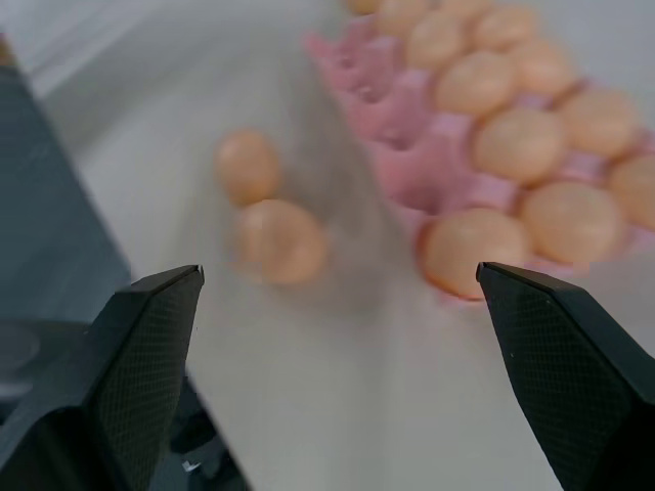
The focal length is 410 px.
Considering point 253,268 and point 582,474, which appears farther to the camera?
point 253,268

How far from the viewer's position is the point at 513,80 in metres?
0.196

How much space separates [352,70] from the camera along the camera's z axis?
0.247 metres

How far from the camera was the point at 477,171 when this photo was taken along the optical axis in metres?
0.187

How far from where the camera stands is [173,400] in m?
0.080

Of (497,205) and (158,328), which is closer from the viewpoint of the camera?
(158,328)

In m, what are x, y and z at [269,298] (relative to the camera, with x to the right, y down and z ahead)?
(-0.025, 0.025, 0.194)

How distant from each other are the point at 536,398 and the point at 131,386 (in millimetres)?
72

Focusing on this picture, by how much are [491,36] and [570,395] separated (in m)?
0.217

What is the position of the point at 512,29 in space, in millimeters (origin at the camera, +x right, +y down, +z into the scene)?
(104, -119, 219)

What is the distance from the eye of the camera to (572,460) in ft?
0.216

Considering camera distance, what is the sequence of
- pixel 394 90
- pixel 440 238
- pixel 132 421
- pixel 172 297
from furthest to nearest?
pixel 394 90 → pixel 440 238 → pixel 172 297 → pixel 132 421

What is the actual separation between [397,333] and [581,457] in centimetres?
11.3

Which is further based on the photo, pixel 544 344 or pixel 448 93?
pixel 448 93

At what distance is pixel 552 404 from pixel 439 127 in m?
0.144

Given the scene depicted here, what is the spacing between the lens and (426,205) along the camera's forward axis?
0.187 metres

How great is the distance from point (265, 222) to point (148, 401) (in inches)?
4.54

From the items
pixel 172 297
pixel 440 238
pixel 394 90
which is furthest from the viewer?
pixel 394 90

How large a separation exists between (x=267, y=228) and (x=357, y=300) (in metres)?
0.053

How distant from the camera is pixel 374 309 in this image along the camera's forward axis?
0.184 meters

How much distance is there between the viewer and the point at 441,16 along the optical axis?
0.223 meters

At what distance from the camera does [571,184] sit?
0.161 m

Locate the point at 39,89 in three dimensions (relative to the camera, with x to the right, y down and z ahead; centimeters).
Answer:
(-23.0, -12.7, 32.6)
